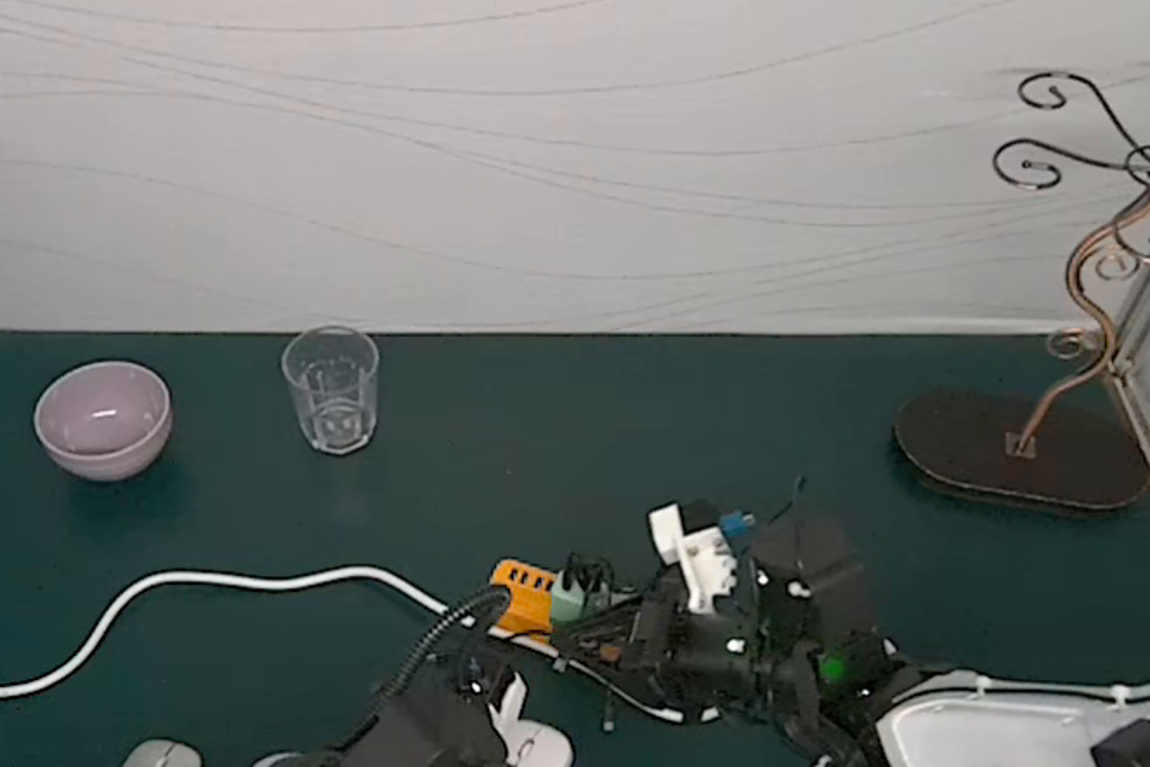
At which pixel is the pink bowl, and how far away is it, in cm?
(106, 422), 113.0 cm
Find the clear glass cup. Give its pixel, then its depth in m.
(333, 370), 1.160 m
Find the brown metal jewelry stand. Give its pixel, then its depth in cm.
(1083, 439), 111.8 cm
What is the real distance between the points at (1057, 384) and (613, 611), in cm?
47.8
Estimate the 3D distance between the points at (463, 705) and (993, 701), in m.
0.270
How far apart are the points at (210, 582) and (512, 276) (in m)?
0.411
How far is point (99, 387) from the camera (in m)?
1.118
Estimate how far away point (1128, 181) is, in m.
0.909
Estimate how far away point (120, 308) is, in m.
1.226
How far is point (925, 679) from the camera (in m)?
0.716
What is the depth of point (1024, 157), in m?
0.908
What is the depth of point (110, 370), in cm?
111.5
